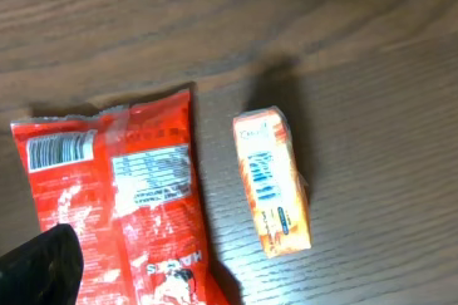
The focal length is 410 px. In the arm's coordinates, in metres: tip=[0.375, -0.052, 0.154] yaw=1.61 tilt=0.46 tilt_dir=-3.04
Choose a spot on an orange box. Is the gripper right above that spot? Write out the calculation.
Orange box: pixel (269, 172)
Where the gripper would land: (283, 179)
Gap right in the picture ≈ -0.008 m
Gap up in the picture ≈ 0.003 m
Picture right, in the arm's axes = (cos(yaw), sin(yaw)) = (cos(1.61), sin(1.61)) = (-0.039, 0.999)
Picture up, in the arm's axes = (-sin(yaw), cos(yaw)) = (-0.999, -0.039)
Move = gap right × picture right + gap up × picture up = -0.008 × (-0.039, 0.999) + 0.003 × (-0.999, -0.039) = (-0.003, -0.008) m
New position = tip + move = (0.375, -0.052) + (-0.003, -0.008) = (0.372, -0.060) m
Length of the move = √((-0.003)² + (-0.008)²) = 0.009 m
Lined up (within 0.02 m)? 0.009 < 0.02, so yes
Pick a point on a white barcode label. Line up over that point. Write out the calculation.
White barcode label: pixel (57, 149)
Where the gripper would land: (283, 179)
Gap right in the picture ≈ -0.133 m
Gap up in the picture ≈ 0.012 m
Picture right, in the arm's axes = (cos(yaw), sin(yaw)) = (cos(1.61), sin(1.61)) = (-0.039, 0.999)
Picture up, in the arm's axes = (-sin(yaw), cos(yaw)) = (-0.999, -0.039)
Move = gap right × picture right + gap up × picture up = -0.133 × (-0.039, 0.999) + 0.012 × (-0.999, -0.039) = (-0.007, -0.133) m
New position = tip + move = (0.375, -0.052) + (-0.007, -0.133) = (0.368, -0.185) m
Length of the move = √((-0.007)² + (-0.133)²) = 0.133 m
Already lined up (within 0.02 m)? 0.133 ≥ 0.02, so no
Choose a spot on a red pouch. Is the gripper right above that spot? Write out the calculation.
Red pouch: pixel (107, 162)
Where the gripper would land: (283, 179)
Gap right in the picture ≈ -0.101 m
Gap up in the picture ≈ 0.005 m
Picture right, in the arm's axes = (cos(yaw), sin(yaw)) = (cos(1.61), sin(1.61)) = (-0.039, 0.999)
Picture up, in the arm's axes = (-sin(yaw), cos(yaw)) = (-0.999, -0.039)
Move = gap right × picture right + gap up × picture up = -0.101 × (-0.039, 0.999) + 0.005 × (-0.999, -0.039) = (-0.001, -0.101) m
New position = tip + move = (0.375, -0.052) + (-0.001, -0.101) = (0.374, -0.153) m
Length of the move = √((-0.001)² + (-0.101)²) = 0.101 m
Lined up (within 0.02 m)? 0.101 ≥ 0.02, so no
